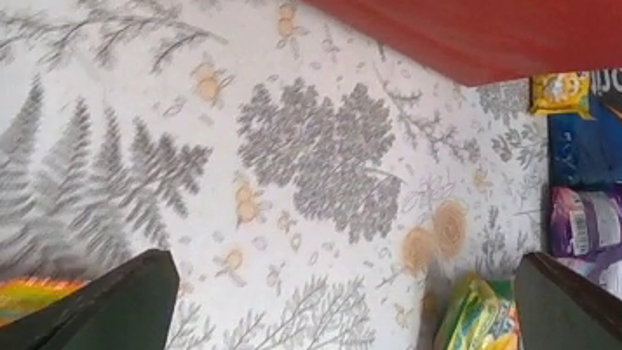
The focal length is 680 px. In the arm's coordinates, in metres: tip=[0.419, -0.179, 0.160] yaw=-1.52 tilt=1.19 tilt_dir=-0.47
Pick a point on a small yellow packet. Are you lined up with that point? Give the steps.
Small yellow packet: at (554, 91)
Where the gripper would land if lowered straight down: (23, 244)
Error right in the image ≈ 0.409 m
Error up in the image ≈ 0.111 m
Image right, in the arm's axes = (cos(yaw), sin(yaw)) = (cos(-1.52), sin(-1.52)) = (0.051, -0.999)
Image up, in the arm's axes = (-sin(yaw), cos(yaw)) = (0.999, 0.051)
Move = error right * image right + error up * image up = 0.409 * (0.051, -0.999) + 0.111 * (0.999, 0.051) = (0.132, -0.403) m
Target = tip + move = (0.419, -0.179) + (0.132, -0.403) = (0.551, -0.582) m
Length of the move = sqrt(0.132^2 + (-0.403)^2) = 0.424 m
Lined up (within 0.02 m)? 0.424 >= 0.02, so no
